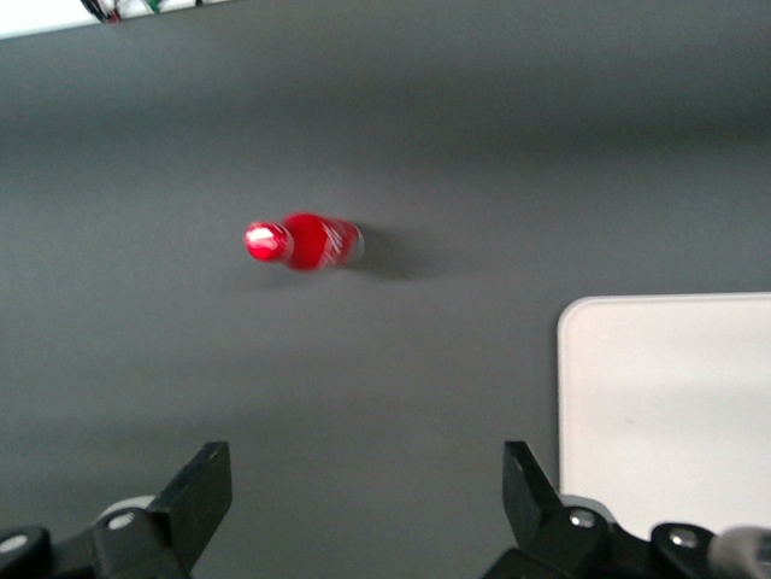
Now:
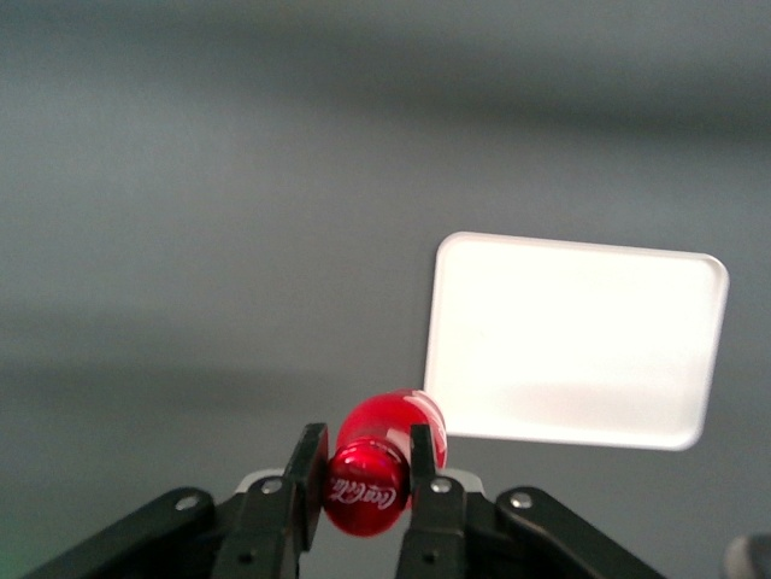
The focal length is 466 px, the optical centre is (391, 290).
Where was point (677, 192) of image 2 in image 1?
out of view
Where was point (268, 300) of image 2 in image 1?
[360, 399]
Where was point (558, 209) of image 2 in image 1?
[715, 248]
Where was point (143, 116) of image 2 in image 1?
[209, 212]
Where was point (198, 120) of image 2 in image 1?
[263, 207]
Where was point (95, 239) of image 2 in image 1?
[175, 348]
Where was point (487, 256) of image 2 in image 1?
[624, 320]
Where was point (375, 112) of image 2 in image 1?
[459, 166]
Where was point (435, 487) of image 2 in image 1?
on the gripper
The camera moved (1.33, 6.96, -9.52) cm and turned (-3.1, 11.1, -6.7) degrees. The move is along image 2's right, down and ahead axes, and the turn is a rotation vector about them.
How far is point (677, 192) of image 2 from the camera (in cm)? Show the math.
Match in image 1: out of view, so can't triangulate
Depth ≈ 59.2 cm
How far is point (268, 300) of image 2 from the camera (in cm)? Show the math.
Match in image 1: (360, 399)
Lens distortion: small
With the camera's turn undone = (360, 399) rotated by (3.1, -11.1, 6.7) degrees = (256, 366)
Shift in y = 366 − 300 = 66 px
Pixels from centre = 366 − 290 = 76 px
Depth = (focal length × move down − pixels from centre × move ahead) ÷ shift = (466 × 6.96 − 76 × (-9.52)) ÷ 66 = (3243.36 − (-723.52)) ÷ 66 = 3966.88 ÷ 66 = 60.1 cm
